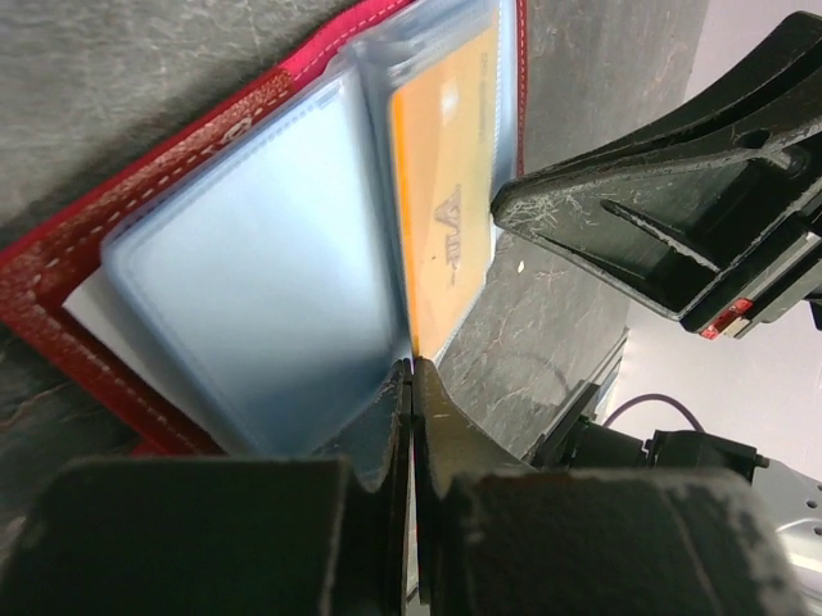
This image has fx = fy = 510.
Query: To move the red cover at (55, 257) farther from the frame's centre, would a right or left pan of the camera help?
Result: right
Query: Pushed sideways the short way to the frame's border, which border does the red cover at (55, 257) hit, left or right?
Result: left
